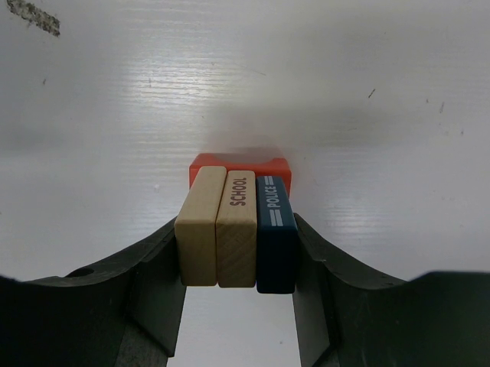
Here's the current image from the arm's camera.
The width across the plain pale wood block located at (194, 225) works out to 15mm.
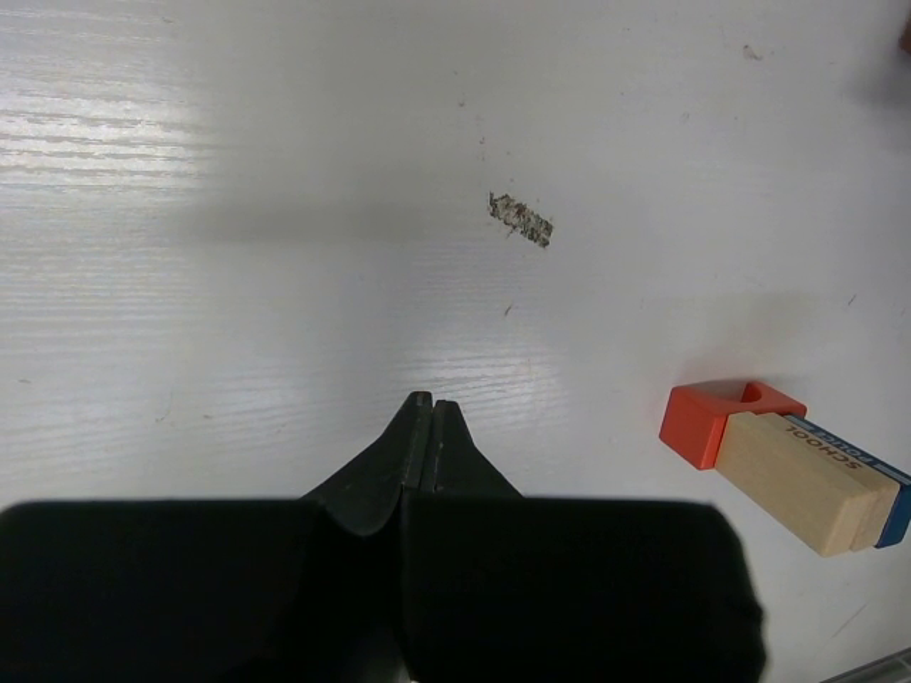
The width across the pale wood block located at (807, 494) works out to 31mm.
